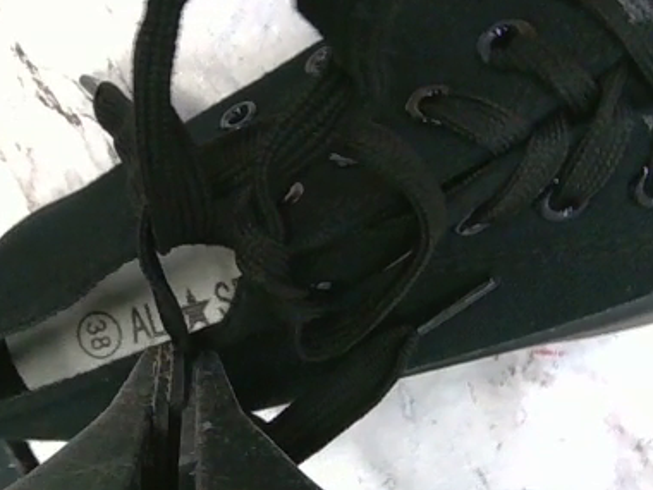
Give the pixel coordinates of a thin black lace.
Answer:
(157, 162)

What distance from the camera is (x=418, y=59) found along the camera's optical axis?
0.467 feet

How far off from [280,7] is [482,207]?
3.35 inches

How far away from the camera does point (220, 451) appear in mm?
89

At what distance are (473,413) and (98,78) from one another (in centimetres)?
13.4

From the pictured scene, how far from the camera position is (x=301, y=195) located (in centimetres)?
12.9

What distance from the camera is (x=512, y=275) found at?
15.2cm

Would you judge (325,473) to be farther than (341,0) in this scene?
Yes

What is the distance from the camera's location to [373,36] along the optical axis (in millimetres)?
86

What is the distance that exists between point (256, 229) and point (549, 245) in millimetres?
57

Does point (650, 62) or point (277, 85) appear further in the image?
point (277, 85)

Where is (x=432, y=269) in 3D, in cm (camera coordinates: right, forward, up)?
(1.9, 14.7, -0.5)

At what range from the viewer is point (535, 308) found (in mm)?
156

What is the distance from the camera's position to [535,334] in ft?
0.523

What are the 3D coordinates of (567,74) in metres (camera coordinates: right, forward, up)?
(0.039, 0.131, 0.028)

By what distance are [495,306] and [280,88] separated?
0.062m

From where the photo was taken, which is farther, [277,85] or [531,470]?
[531,470]

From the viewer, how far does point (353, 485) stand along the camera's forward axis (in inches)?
8.06
